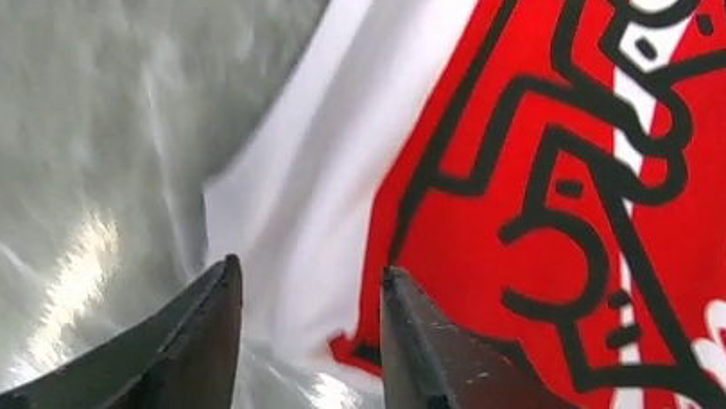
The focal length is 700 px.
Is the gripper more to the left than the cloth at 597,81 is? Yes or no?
yes

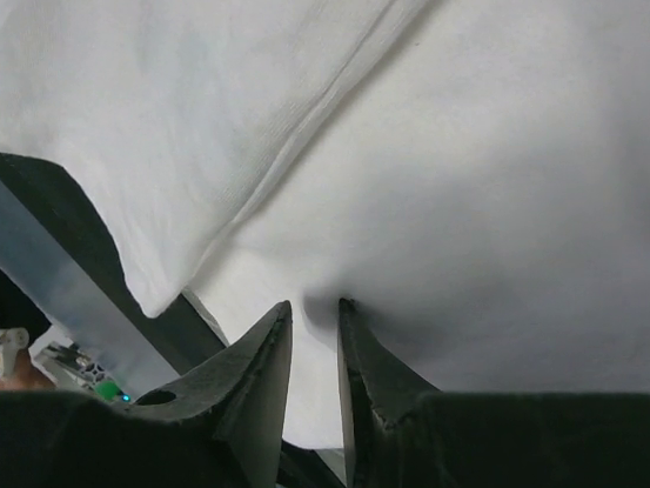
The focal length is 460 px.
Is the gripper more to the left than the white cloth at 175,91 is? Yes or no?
no

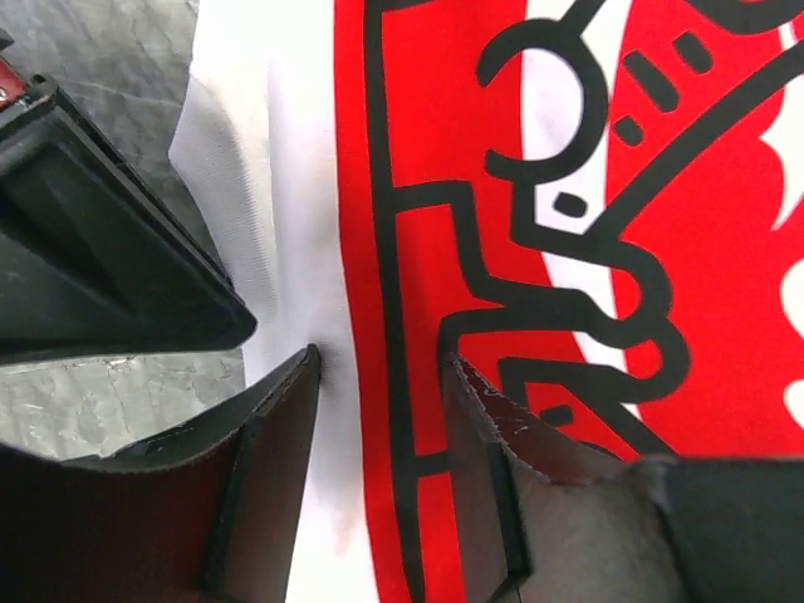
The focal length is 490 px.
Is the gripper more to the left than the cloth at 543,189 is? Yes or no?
yes

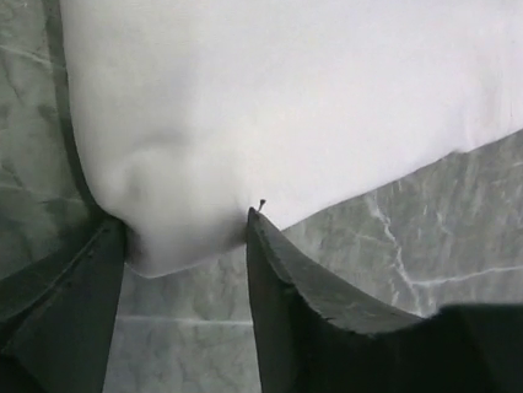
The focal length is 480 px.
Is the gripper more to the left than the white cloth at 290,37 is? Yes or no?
yes

